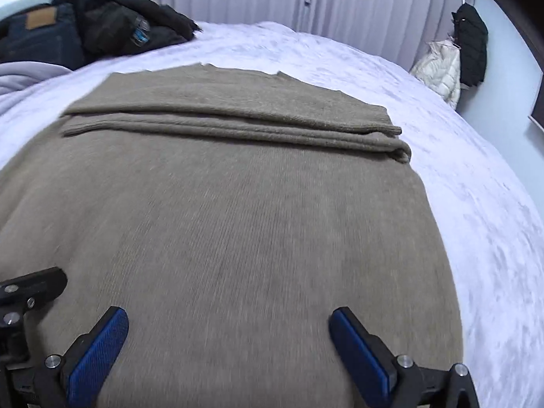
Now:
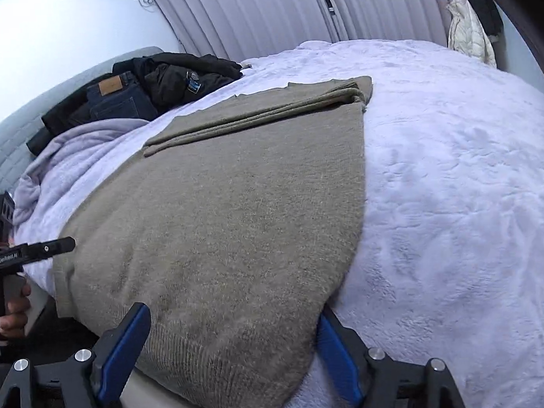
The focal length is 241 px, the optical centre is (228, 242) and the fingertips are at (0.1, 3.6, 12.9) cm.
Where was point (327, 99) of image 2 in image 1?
[379, 145]
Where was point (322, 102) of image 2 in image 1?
[372, 147]
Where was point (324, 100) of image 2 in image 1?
[376, 146]
